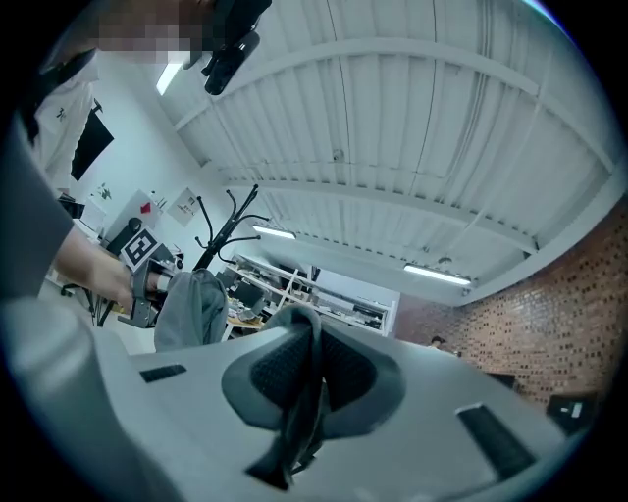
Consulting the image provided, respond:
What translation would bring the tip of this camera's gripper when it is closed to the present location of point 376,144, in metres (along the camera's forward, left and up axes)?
(1.122, -0.611, 1.078)

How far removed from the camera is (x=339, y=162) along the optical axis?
5.220ft

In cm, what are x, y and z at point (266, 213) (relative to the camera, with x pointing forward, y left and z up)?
(340.0, 117.1, 83.4)

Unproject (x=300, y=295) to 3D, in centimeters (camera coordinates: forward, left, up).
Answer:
(283.5, 28.6, -94.4)

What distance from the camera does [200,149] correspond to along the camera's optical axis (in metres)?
2.17

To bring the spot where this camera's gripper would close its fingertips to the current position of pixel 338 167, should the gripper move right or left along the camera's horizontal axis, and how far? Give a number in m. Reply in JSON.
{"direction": "right", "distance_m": 0.284}

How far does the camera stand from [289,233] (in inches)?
110.27

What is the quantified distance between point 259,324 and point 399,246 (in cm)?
279.5

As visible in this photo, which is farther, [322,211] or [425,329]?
[425,329]

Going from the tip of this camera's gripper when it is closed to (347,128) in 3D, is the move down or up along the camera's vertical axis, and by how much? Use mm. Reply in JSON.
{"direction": "up", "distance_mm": 1228}

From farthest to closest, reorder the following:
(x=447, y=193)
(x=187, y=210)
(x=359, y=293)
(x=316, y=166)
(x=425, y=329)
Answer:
1. (x=359, y=293)
2. (x=425, y=329)
3. (x=187, y=210)
4. (x=316, y=166)
5. (x=447, y=193)

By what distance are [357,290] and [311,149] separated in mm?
5040

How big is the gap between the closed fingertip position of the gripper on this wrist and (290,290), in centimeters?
304.5

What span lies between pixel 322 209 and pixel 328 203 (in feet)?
0.70

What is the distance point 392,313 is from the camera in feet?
7.15

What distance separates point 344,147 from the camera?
1403 mm

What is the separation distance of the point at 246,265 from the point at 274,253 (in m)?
0.87

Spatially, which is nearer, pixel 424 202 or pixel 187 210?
pixel 424 202

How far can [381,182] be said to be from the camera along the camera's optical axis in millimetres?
1588

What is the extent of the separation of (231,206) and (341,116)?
116.03 inches

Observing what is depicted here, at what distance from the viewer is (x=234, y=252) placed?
367.2 cm

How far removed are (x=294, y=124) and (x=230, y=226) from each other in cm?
146.0

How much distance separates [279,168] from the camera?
203.4 centimetres

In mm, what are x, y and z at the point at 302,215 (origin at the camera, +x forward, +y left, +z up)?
(2865, 247, 647)

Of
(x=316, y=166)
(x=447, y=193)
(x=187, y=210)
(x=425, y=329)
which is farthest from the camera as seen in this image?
(x=425, y=329)

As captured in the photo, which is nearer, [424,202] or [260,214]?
[424,202]

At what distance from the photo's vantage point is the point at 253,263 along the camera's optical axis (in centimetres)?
377.6
